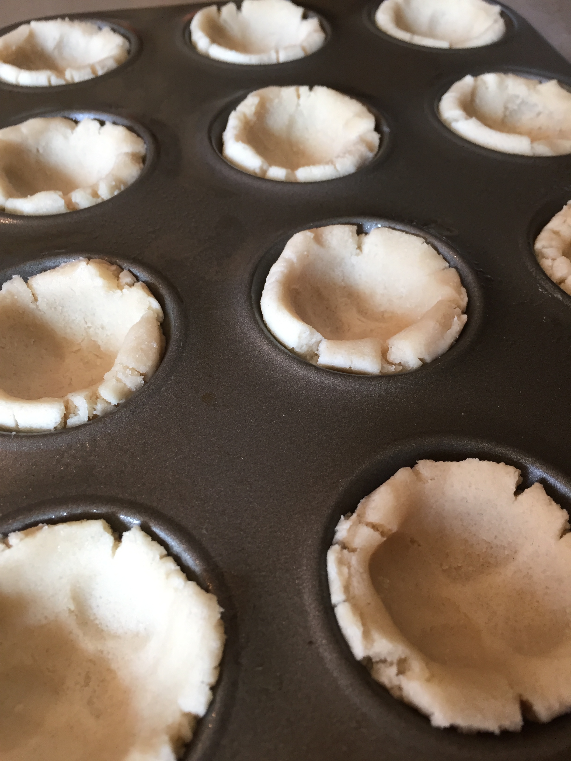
Figure out the depth difference between the surface at 33,55 and the closer surface at 185,161
I need it in mm. A rough figure will do. Return JSON. -> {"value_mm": 49}
Figure out the depth difference between the surface at 564,5 and the closer pale raw cookie dough seen at 364,299
I need it in mm. A rough figure will do. Return JSON. -> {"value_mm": 74}
Let me know the depth of the muffin cup cavity seen at 366,228. I need it in mm. A rough figure will do. Return JSON. -> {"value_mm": 205}
